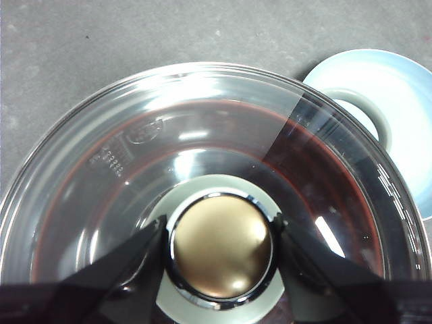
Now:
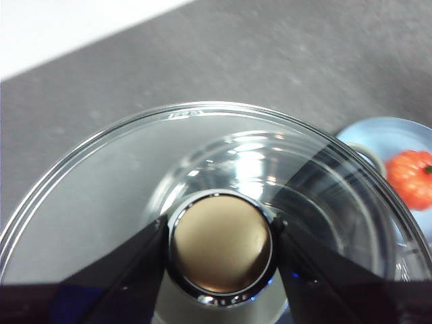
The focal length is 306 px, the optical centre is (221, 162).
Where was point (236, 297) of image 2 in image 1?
moved
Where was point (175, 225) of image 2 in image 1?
moved
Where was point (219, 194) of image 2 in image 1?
moved
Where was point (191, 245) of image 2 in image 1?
moved
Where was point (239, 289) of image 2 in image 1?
moved
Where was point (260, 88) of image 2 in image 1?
[198, 3]
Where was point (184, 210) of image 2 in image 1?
moved
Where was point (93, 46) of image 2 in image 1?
out of view
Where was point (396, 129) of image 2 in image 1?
[376, 65]
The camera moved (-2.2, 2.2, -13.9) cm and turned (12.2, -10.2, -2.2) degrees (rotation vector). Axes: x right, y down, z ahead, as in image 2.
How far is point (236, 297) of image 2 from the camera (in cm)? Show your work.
Same point in image 1: it moved, so can't triangulate
Depth: about 10.4 cm
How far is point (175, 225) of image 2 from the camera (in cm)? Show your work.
Same point in image 1: it moved, so can't triangulate
Depth: about 11.2 cm
